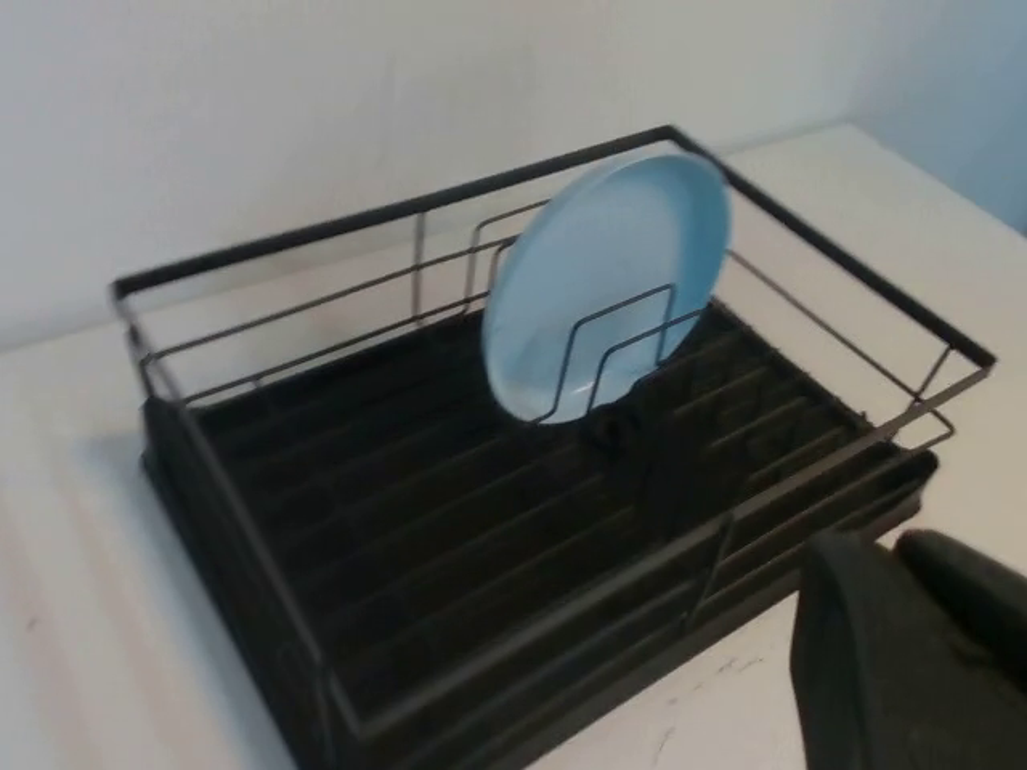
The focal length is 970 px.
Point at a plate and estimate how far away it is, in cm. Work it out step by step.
Position in the image: (602, 289)
Opposite edges: (493, 394), (718, 170)
Span in pixels = √((718 - 493)² + (394 - 170)²) = 317 px
Physical span ≈ 17.8 cm
Distance = focal length × physical span / span in pixels = 970 × 17.8 / 317 = 54.5 cm
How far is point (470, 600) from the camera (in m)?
0.520
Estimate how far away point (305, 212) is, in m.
0.696
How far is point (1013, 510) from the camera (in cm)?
60.9
